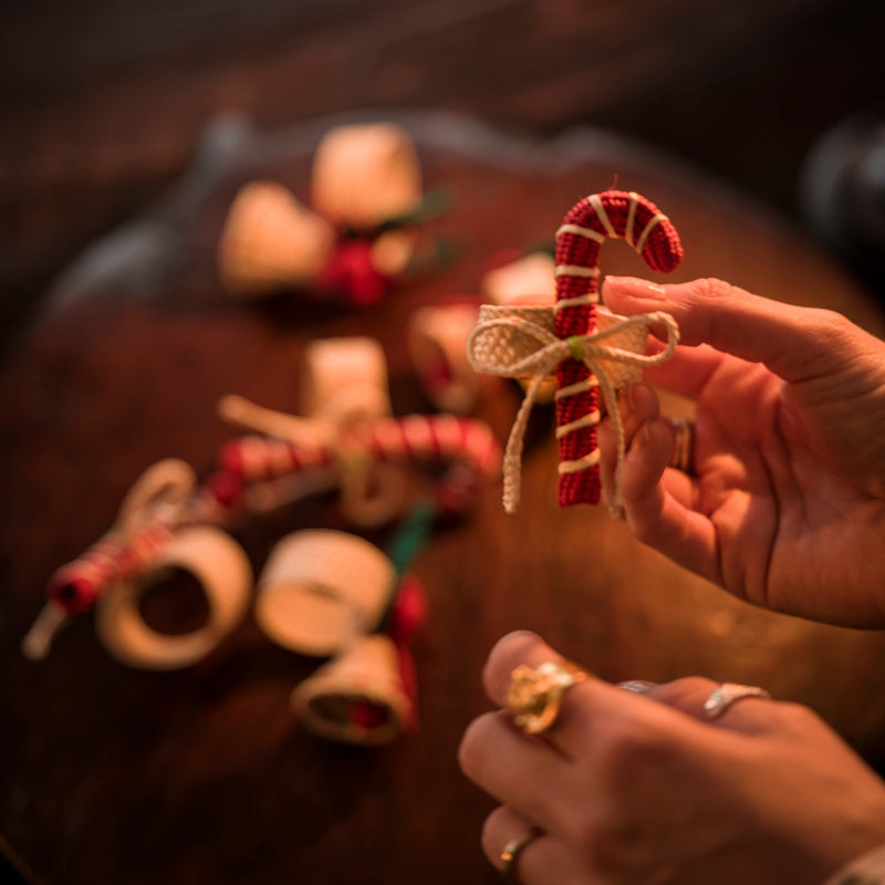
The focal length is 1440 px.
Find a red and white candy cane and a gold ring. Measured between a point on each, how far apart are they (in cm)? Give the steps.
Red and white candy cane: pixel (582, 316), depth ≈ 44.6 cm
Gold ring: pixel (540, 694), depth ≈ 43.2 cm
Offset in the image plane ≈ 11.5 cm
Depth offset = 44.6 - 43.2 = 1.4 cm
Total distance = sqrt(offset in the image plane^2 + depth offset^2) = sqrt(11.5^2 + 1.4^2) = 11.6 cm
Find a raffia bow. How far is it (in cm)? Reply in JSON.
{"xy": [544, 353], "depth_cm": 44.8}
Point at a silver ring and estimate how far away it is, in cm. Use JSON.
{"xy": [730, 697], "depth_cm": 43.3}
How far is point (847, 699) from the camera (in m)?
0.507
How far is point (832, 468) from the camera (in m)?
0.498
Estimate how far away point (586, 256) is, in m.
0.439
